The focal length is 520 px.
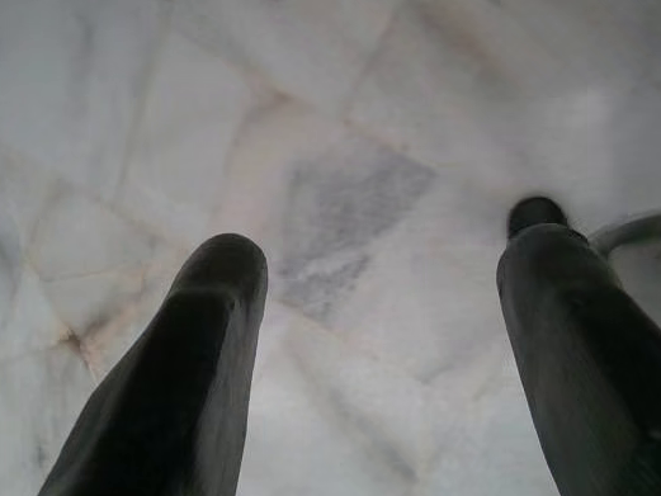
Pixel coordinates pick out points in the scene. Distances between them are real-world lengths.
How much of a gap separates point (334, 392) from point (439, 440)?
0.14 m

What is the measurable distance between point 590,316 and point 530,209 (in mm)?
525

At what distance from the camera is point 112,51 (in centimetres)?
67.5

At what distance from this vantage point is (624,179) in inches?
21.35

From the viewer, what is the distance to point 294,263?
652 mm

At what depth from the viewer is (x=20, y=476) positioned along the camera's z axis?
2.739 ft

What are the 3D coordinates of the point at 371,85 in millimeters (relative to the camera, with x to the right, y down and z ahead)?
(47, -189, 594)

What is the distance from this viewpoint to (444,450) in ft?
2.09

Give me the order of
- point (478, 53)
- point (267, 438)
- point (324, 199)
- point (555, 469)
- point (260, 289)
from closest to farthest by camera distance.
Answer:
point (555, 469), point (260, 289), point (478, 53), point (324, 199), point (267, 438)

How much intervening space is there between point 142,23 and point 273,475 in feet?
2.02

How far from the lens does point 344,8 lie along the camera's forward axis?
58.9cm

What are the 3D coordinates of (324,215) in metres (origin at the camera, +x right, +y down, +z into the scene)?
(-0.008, -0.041, 0.632)

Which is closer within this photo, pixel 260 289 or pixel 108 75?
pixel 260 289

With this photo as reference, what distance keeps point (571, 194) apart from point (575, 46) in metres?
0.16

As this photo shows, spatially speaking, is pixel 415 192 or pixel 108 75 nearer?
pixel 415 192

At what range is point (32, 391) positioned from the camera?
80.0cm

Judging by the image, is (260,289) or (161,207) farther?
(161,207)

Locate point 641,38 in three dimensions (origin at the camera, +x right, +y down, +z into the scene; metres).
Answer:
(0.325, -0.219, 0.521)

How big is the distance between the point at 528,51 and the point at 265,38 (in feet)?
1.00

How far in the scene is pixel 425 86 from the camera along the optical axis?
1.900ft

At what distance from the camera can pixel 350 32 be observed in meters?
0.59

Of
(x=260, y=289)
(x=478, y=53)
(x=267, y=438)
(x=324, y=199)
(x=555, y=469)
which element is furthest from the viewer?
(x=267, y=438)

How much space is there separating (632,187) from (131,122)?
2.011ft
